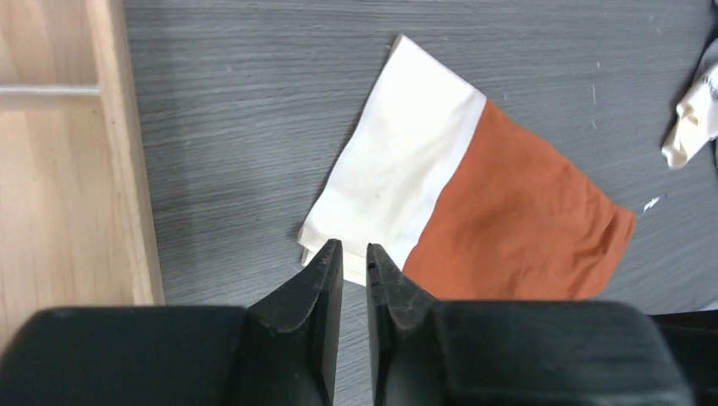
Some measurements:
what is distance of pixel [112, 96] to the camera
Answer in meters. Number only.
0.12
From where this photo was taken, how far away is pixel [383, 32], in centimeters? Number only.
22
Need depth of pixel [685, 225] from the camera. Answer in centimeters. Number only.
42
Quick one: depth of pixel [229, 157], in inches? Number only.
8
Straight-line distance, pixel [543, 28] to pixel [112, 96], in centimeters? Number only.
29
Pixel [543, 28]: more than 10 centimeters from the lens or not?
yep
